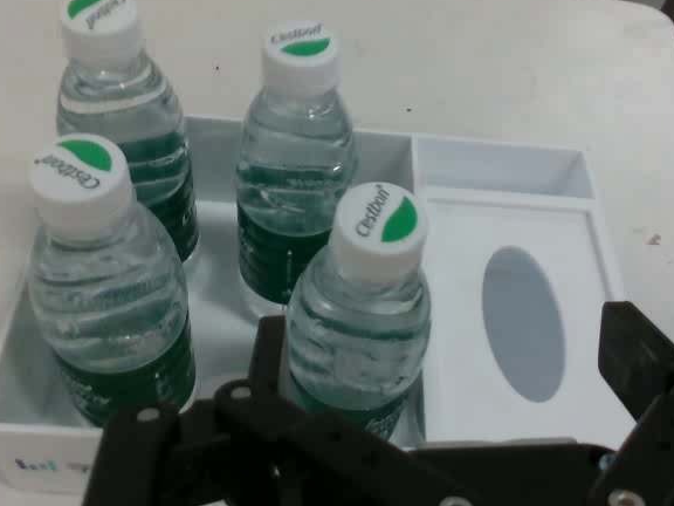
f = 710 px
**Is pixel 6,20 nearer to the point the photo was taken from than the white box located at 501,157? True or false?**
False

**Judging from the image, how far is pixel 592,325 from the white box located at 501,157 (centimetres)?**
Just about 12.1 centimetres.

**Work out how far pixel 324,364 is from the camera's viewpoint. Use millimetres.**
Looks like 271 millimetres.

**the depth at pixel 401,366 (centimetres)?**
The camera is 27.9 centimetres from pixel 401,366.

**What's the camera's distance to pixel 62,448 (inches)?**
11.9 inches, roughly.

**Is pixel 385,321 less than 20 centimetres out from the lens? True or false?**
False

